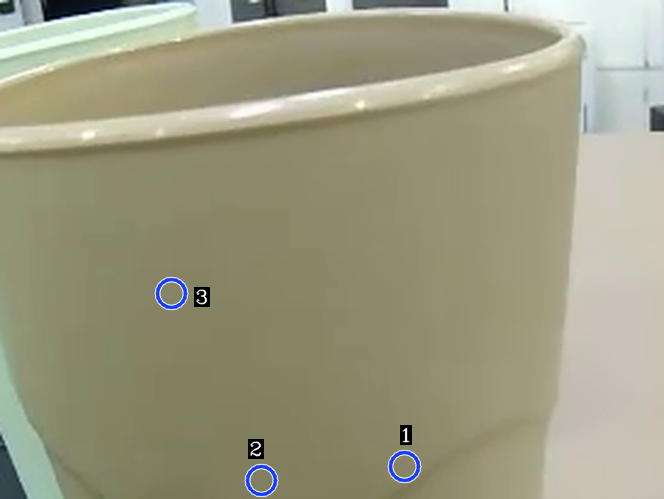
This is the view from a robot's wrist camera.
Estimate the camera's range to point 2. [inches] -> 3.7 inches or so.
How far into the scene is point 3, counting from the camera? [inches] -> I'd say 3.3 inches.
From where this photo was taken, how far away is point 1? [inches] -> Looks like 3.8 inches.
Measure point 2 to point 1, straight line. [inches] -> 0.6 inches
